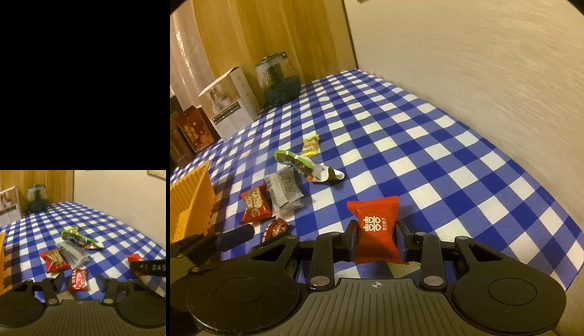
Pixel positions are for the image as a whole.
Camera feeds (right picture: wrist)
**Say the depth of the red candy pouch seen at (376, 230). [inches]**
5.3

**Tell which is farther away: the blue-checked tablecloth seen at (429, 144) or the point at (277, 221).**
blue-checked tablecloth seen at (429, 144)

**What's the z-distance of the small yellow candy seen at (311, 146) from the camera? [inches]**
12.0

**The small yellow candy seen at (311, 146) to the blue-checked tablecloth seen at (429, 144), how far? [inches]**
7.3

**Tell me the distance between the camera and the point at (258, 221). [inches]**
8.9

